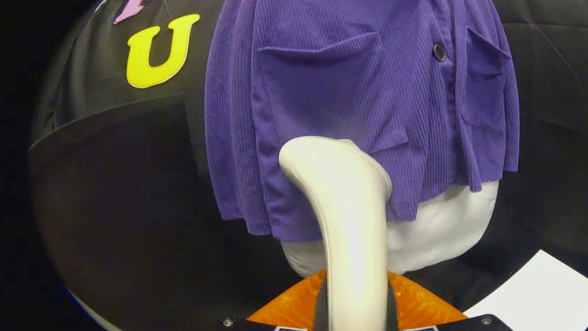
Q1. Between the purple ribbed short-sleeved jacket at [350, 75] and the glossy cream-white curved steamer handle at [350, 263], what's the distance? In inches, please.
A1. 8 inches

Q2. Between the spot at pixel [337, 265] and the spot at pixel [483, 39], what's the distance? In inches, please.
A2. 12 inches

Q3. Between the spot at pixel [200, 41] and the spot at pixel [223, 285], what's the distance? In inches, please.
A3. 35 inches

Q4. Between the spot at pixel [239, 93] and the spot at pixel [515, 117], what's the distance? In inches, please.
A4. 14 inches

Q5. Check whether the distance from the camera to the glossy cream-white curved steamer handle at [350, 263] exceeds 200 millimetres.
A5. Nope

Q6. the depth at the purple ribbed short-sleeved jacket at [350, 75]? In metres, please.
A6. 0.21 metres

